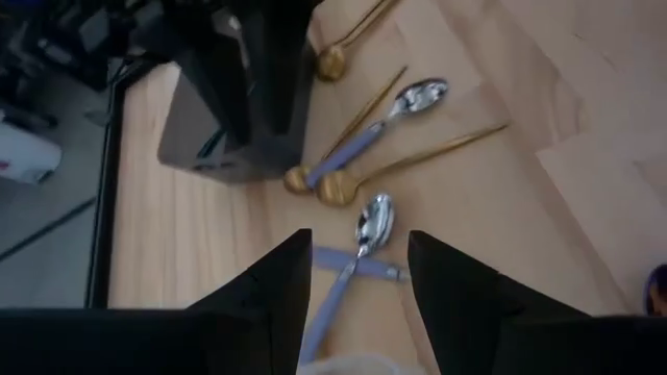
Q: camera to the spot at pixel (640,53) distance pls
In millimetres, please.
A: 243 mm.
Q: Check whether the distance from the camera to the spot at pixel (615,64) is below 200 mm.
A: Nope.
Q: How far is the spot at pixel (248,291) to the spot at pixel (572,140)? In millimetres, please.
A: 267 mm.
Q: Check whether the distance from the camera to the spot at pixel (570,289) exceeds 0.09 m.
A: Yep.
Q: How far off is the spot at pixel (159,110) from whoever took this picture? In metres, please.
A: 0.529 m.
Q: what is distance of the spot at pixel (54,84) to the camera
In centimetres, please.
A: 307.7 cm.
